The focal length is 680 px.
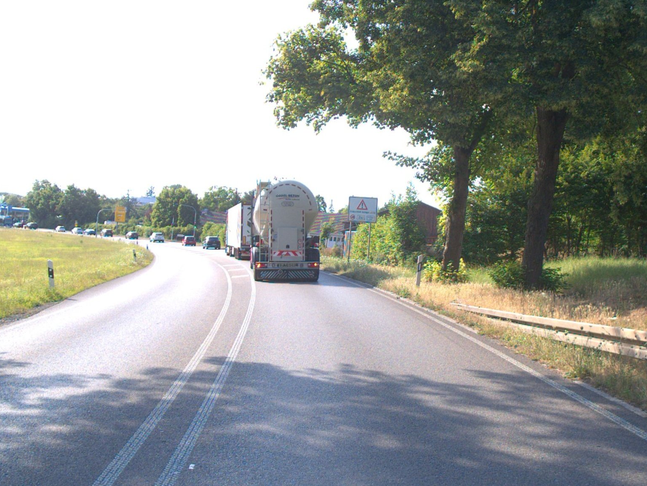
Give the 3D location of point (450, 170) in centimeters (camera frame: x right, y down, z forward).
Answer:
(379, -207, 2034)

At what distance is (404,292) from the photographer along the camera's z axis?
19083 millimetres

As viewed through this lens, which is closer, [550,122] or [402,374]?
[402,374]

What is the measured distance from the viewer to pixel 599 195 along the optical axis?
1160 inches

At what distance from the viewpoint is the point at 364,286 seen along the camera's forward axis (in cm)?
2370

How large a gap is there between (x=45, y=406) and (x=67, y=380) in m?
1.25

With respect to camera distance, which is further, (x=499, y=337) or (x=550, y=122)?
(x=550, y=122)

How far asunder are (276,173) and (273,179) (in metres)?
0.25

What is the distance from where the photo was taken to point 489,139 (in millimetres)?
20411

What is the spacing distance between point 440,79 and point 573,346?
750 centimetres

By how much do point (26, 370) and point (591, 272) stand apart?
15.3 metres

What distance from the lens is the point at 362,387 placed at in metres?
7.26

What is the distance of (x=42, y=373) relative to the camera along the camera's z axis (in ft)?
26.1

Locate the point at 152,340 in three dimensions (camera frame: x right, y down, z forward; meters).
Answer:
(-2.62, 1.43, 10.56)

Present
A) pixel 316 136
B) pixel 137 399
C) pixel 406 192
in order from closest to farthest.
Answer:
pixel 137 399, pixel 316 136, pixel 406 192

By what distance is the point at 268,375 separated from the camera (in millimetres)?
7972

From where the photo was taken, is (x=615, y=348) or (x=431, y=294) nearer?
(x=615, y=348)

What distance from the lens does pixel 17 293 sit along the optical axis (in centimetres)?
1740

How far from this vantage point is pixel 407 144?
79.8 ft

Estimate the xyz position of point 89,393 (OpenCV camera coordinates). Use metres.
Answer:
(-2.35, 1.44, 6.92)

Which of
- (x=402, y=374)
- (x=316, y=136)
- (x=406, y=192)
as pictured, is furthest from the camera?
(x=406, y=192)

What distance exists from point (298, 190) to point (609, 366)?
1907 cm

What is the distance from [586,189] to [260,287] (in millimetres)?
16456
